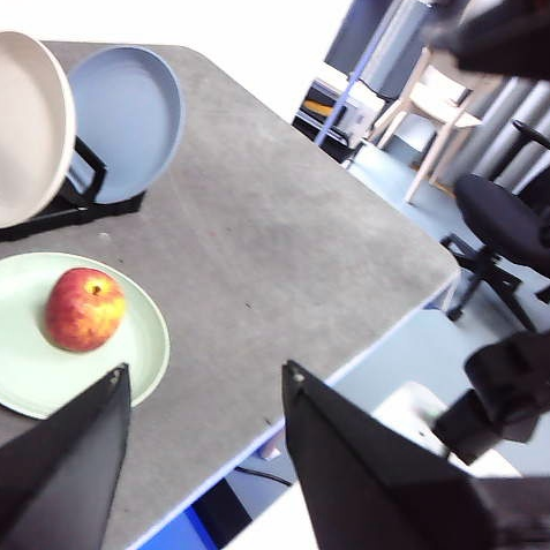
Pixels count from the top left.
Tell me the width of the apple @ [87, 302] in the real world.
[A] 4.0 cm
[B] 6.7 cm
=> B
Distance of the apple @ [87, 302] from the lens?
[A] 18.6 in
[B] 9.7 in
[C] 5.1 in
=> A
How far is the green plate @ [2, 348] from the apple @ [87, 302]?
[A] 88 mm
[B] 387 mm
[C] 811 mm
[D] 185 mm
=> A
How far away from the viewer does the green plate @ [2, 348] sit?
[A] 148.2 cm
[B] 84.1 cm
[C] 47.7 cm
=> C
